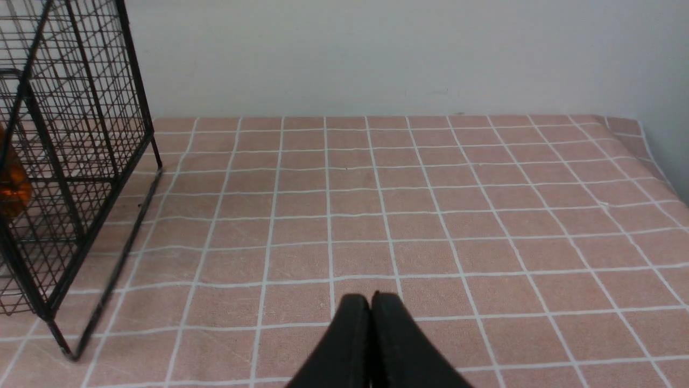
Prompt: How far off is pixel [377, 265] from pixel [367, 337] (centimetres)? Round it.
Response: about 29 cm

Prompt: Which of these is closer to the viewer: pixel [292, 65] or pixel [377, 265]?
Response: pixel [377, 265]

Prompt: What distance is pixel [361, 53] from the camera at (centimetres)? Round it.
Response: about 58 cm

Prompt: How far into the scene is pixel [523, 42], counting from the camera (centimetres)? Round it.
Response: about 58 cm

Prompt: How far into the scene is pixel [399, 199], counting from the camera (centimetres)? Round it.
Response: about 46 cm

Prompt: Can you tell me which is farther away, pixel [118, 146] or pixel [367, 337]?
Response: pixel [118, 146]

